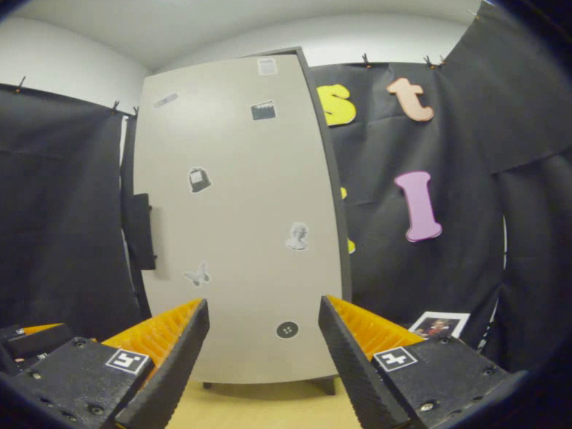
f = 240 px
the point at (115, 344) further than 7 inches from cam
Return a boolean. False
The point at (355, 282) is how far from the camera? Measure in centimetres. 92 centimetres
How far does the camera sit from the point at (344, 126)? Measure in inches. 39 inches
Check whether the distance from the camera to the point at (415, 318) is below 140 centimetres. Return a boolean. True
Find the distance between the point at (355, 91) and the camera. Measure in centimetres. 99 centimetres
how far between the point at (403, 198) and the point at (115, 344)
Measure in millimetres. 1014 millimetres
